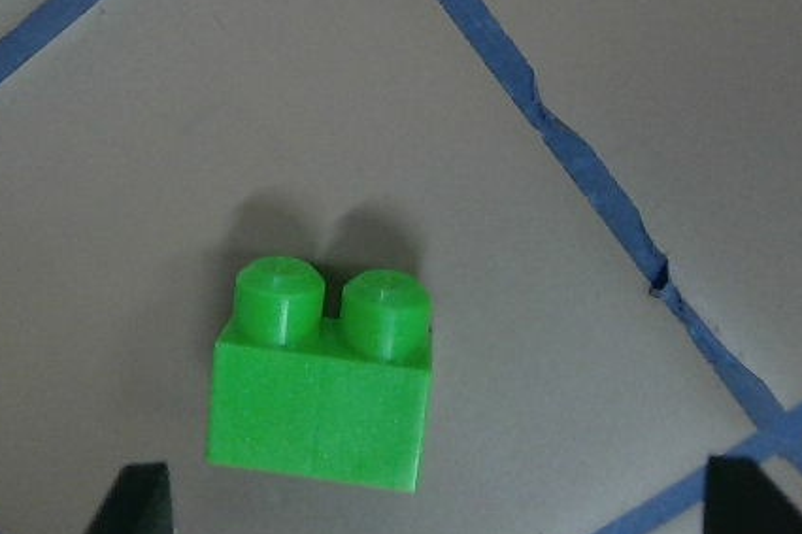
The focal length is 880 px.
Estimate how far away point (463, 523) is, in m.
0.290
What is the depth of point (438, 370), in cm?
27.9
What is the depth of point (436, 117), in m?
0.263
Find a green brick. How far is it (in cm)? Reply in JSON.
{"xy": [319, 397], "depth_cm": 24.8}
